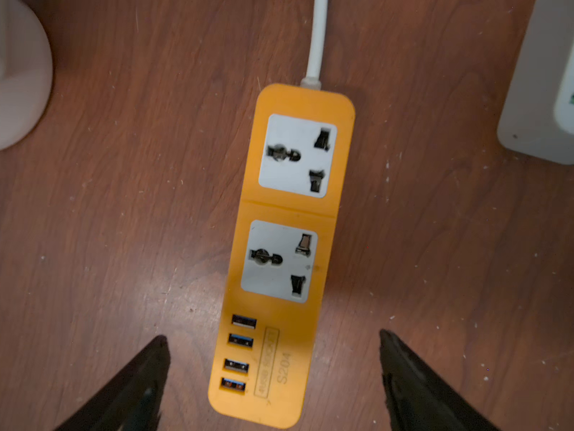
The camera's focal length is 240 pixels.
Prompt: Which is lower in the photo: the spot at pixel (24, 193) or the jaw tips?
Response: The jaw tips

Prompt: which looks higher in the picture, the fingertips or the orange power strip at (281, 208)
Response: The orange power strip at (281, 208)

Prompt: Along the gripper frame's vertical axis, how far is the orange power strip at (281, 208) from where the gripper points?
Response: 3.7 cm up

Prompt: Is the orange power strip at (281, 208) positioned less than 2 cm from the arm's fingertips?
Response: No

